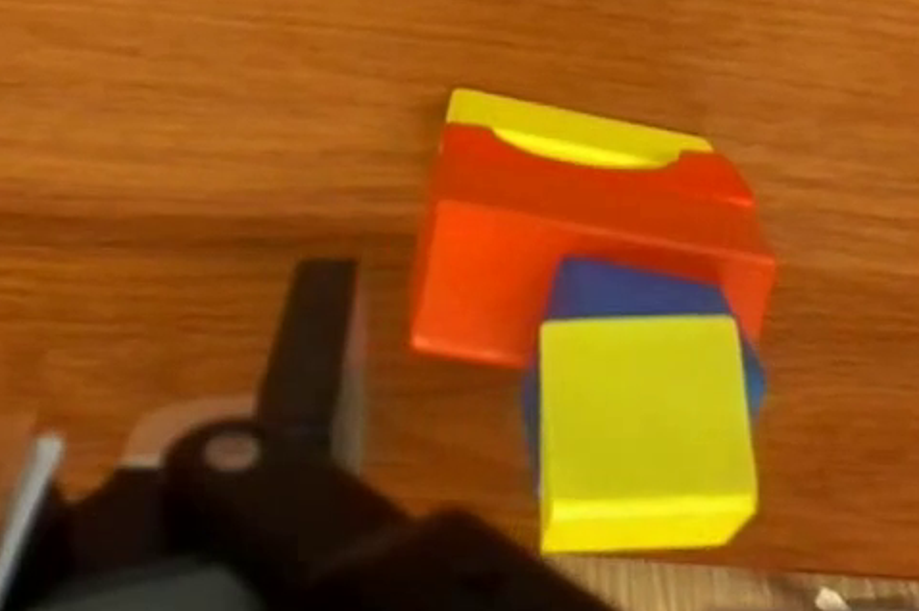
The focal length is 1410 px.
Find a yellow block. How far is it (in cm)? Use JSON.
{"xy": [645, 421], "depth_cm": 22.3}
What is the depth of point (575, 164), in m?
0.279
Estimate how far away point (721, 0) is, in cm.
32.5
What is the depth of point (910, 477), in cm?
36.6
